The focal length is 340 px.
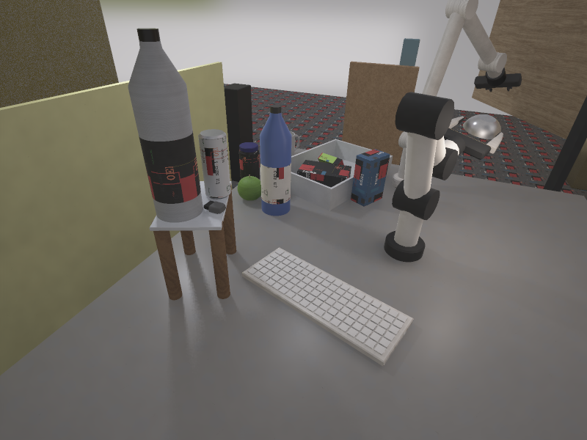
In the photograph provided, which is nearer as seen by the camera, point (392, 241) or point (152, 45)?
point (152, 45)

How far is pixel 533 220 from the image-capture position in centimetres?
103.1

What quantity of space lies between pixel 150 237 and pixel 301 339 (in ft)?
2.835

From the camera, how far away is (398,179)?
3.854 feet

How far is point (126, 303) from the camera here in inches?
27.73

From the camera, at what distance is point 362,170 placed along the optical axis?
103.1 cm

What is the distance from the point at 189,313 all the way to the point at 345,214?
54.5cm

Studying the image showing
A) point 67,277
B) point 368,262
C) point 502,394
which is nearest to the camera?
point 502,394

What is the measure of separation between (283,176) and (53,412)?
2.270ft

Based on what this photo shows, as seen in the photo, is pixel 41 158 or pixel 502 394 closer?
pixel 502 394

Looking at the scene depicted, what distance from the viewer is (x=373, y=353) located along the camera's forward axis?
23.66 inches

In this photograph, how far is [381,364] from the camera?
0.594 metres

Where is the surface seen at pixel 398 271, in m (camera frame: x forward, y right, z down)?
(0.813, 0.253, 0.124)

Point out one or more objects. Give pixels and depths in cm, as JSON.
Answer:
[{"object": "box", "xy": [324, 172], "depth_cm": 113.7}, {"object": "can", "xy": [215, 163], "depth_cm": 66.0}, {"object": "bottle", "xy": [275, 164], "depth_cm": 92.7}]

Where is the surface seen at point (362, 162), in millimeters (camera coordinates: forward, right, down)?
(1018, 209, -173)

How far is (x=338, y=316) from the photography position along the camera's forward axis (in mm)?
668

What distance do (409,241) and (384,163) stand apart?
12.28 inches

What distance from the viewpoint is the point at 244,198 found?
1.063m
